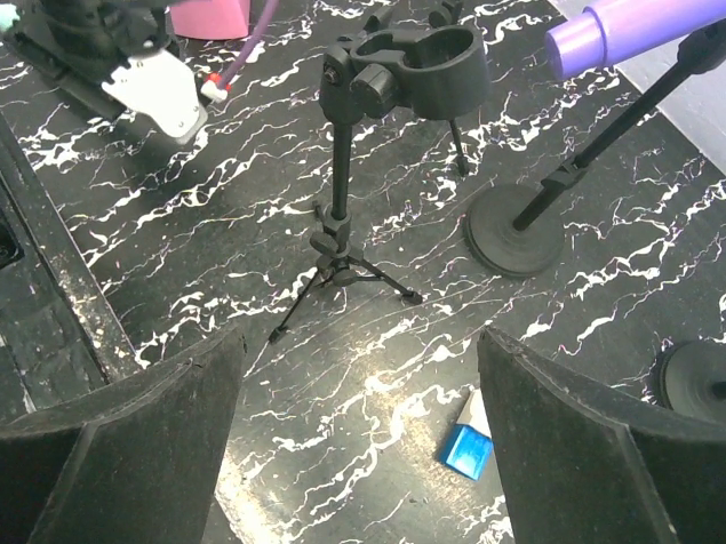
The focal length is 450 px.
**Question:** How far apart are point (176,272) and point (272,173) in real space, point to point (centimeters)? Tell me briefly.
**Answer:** 15.5 cm or so.

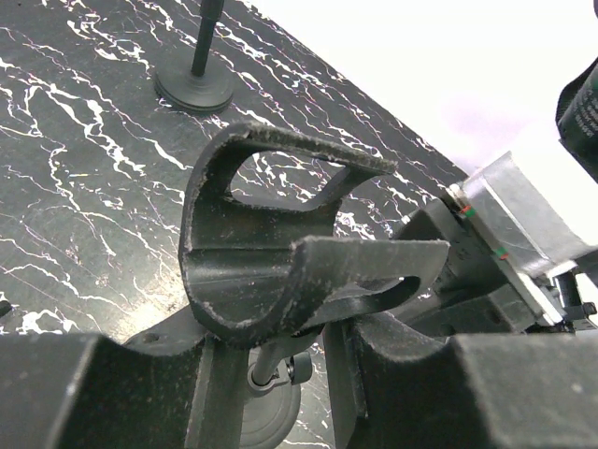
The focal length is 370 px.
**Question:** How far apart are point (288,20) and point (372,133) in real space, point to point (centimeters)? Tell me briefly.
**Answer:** 25.3 cm or so.

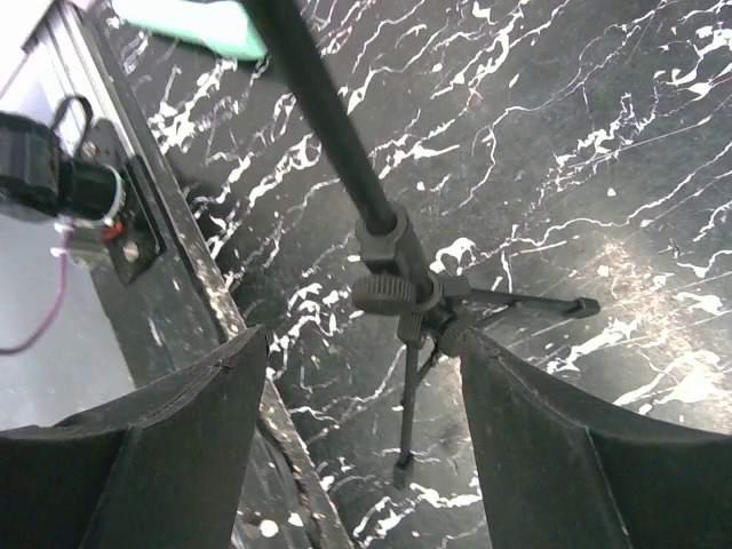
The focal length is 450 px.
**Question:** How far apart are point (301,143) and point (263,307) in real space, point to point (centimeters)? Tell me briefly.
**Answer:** 14.5 cm or so.

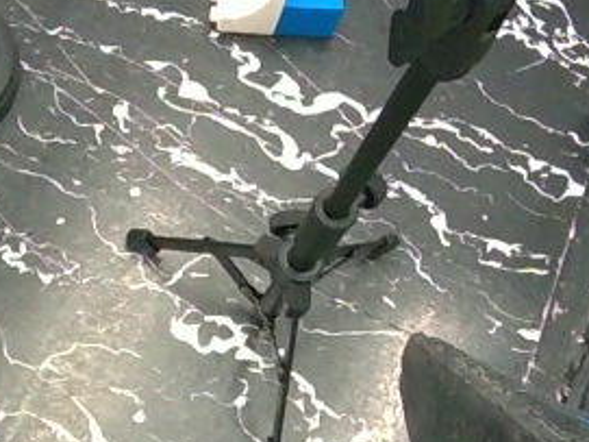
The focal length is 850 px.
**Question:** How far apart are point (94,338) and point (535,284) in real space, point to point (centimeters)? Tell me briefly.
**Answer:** 27.1 cm or so.

